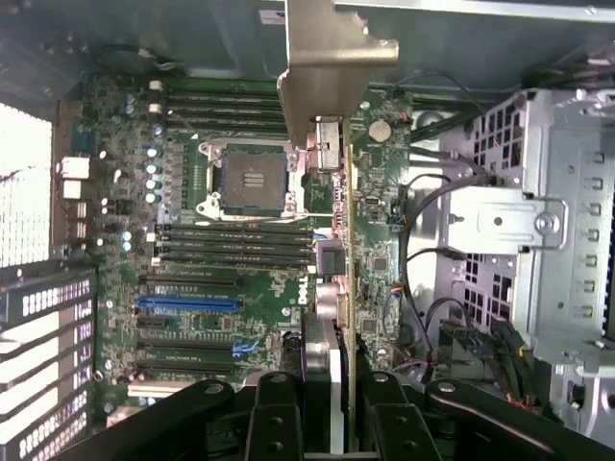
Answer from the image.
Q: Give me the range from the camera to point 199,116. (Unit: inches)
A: 13.6 in
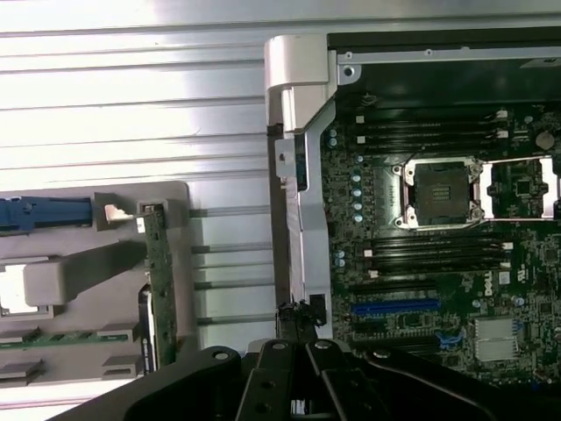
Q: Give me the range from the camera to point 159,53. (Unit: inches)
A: 14.5 in
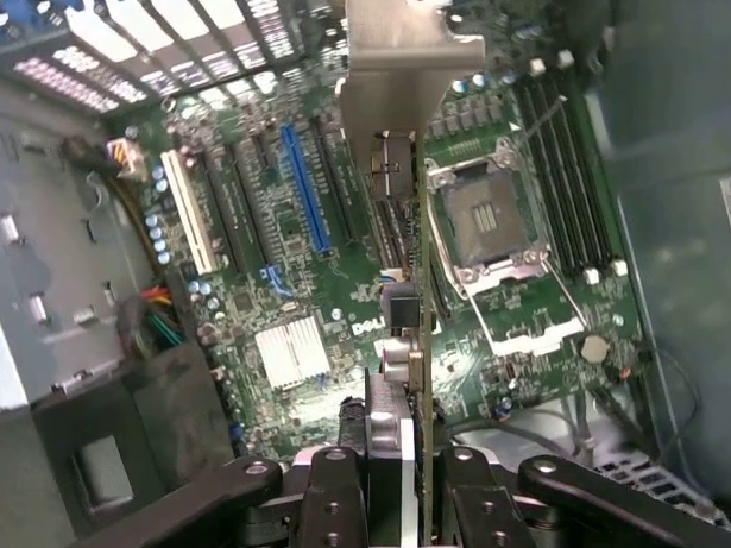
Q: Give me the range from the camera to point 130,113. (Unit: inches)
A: 12.8 in
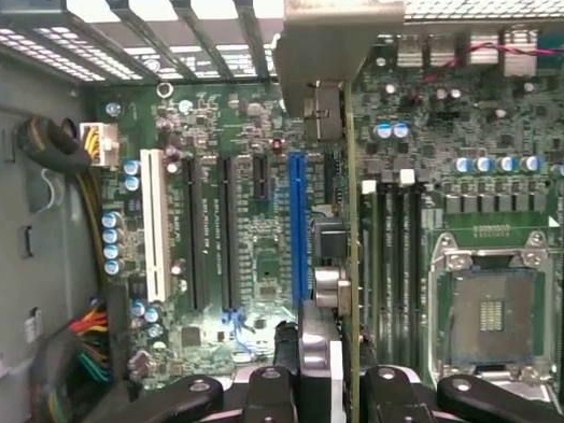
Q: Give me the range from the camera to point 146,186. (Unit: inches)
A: 9.4 in
